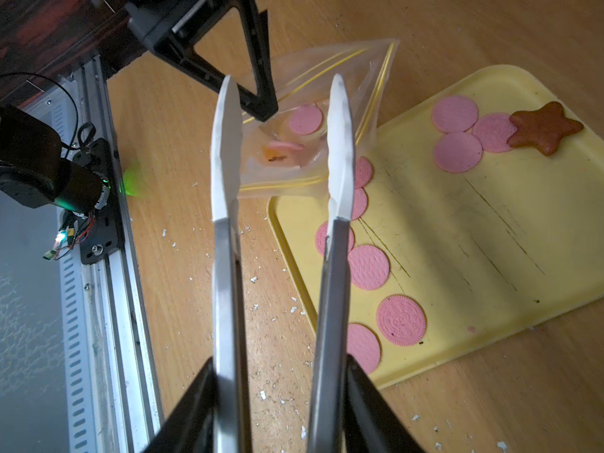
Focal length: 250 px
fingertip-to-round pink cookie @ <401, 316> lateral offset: 12.0cm right.
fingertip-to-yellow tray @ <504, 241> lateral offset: 21.3cm right.
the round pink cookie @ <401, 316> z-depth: 24.2cm.
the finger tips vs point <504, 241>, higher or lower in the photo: Lower.
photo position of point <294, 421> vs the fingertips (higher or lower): Lower.
